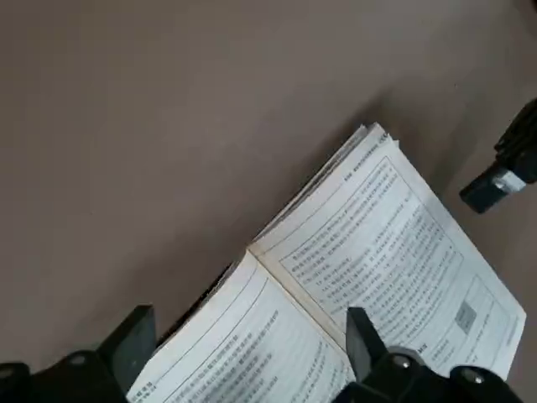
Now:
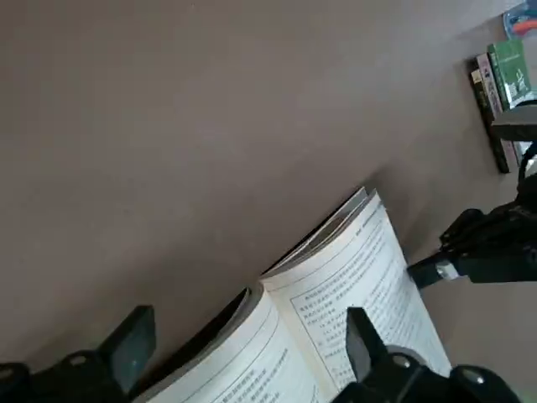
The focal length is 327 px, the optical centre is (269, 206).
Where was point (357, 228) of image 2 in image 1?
[347, 173]
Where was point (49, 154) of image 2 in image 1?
[12, 173]
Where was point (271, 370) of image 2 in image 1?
[258, 333]
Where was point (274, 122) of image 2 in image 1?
[236, 84]
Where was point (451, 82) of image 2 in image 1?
out of view
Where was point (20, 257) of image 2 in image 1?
[8, 267]
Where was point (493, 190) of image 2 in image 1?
out of view
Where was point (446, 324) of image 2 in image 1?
[499, 256]
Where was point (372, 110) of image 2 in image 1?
[359, 37]
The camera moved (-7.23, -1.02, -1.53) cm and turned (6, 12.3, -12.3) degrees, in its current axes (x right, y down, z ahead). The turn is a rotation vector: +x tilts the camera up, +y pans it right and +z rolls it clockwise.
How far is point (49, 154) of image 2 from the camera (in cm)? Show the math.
In image 1: (12, 173)
Lens distortion: small
With the camera's turn undone = (12, 173) rotated by (-6, -12.3, 12.3) degrees = (-107, 130)
Shift in x = -107 - 49 = -156 px
Pixels from centre = -107 - 269 = -376 px
Depth = (focal length · move right - pixels from centre · move ahead) / shift = (327 · (-7.23) - (-376) · (-1.53)) / (-156) = (-2364.21 - 575.28) / (-156) = -2939.49 / (-156) = 18.8 cm
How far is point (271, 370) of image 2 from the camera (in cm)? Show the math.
In image 1: (258, 333)
Lens distortion: small
With the camera's turn undone = (258, 333) rotated by (-6, -12.3, 12.3) degrees = (151, 367)
Shift in x = 151 - 271 = -120 px
Pixels from centre = 151 - 269 = -118 px
Depth = (focal length · move right - pixels from centre · move ahead) / shift = (327 · (-7.23) - (-118) · (-1.53)) / (-120) = (-2364.21 - 180.54) / (-120) = -2544.75 / (-120) = 21.2 cm
